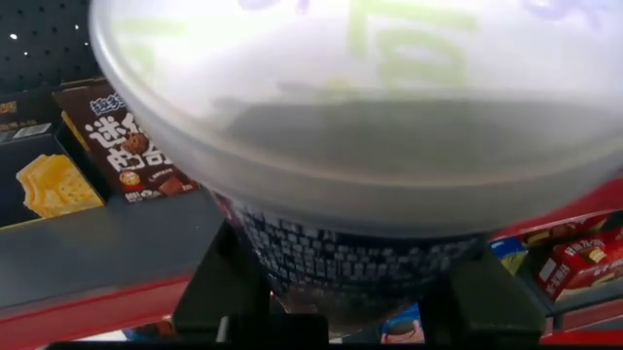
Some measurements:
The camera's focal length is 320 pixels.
distance camera to the shelf at x=97, y=254 (cm): 33.3
the spot at x=11, y=179 camera depth (cm): 33.7
range to the brown box at x=128, y=146 (cm): 33.0
the spot at x=595, y=286-the spot at x=132, y=154 closer to camera: spot at x=132, y=154
the spot at x=46, y=250 vs the spot at x=39, y=329 closest: spot at x=39, y=329
camera range to the spot at x=57, y=292 (cm): 30.3
the spot at x=136, y=259 range from camera (cm): 32.5
